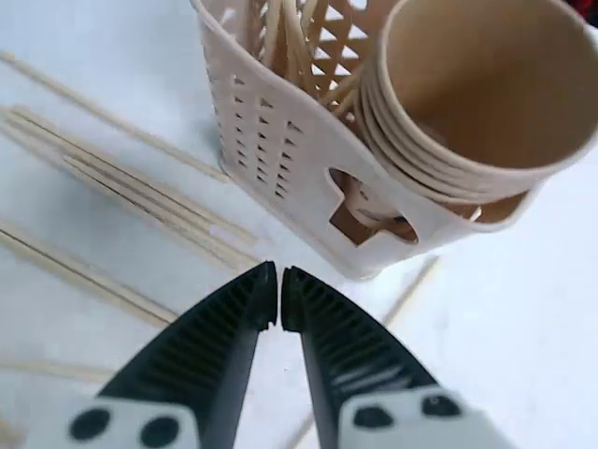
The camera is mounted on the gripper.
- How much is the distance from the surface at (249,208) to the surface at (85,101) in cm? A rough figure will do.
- 14 cm
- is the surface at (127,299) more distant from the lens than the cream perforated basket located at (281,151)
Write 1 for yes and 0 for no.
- 1
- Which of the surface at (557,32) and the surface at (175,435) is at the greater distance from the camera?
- The surface at (557,32)
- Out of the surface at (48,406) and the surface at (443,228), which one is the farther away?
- The surface at (48,406)
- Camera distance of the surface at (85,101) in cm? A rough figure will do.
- 31 cm
